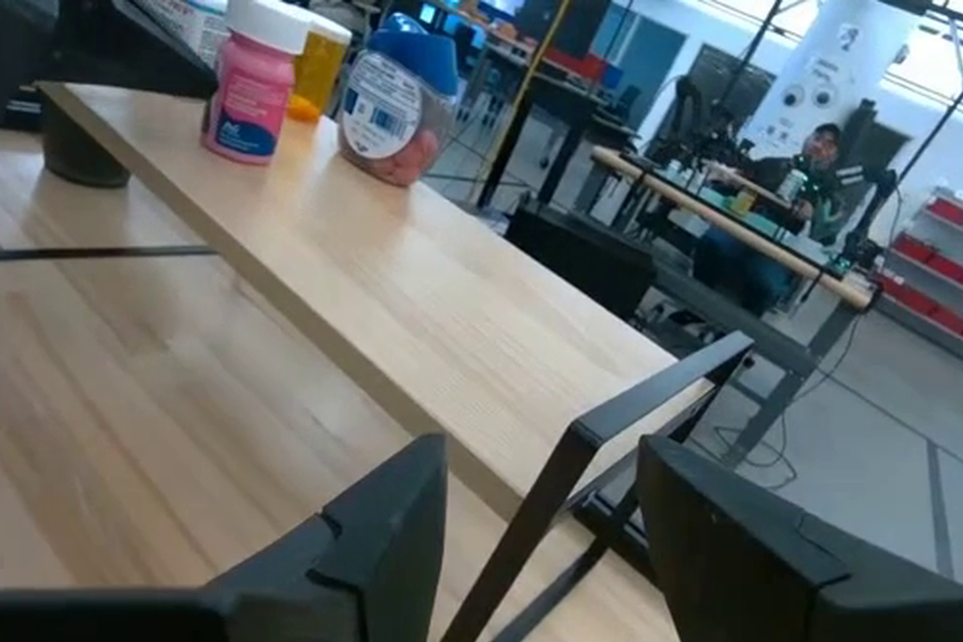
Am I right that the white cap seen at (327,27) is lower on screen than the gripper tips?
No.
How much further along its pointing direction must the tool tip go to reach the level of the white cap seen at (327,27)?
14.3 in.
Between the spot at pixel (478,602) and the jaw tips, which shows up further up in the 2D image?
The jaw tips.
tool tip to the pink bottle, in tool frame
Left by 5.2 in, then up by 3.3 in, then forward by 9.2 in.
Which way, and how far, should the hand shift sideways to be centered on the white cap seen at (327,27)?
Left by 4.7 in.
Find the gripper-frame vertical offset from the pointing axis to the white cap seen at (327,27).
Up by 4.4 in.
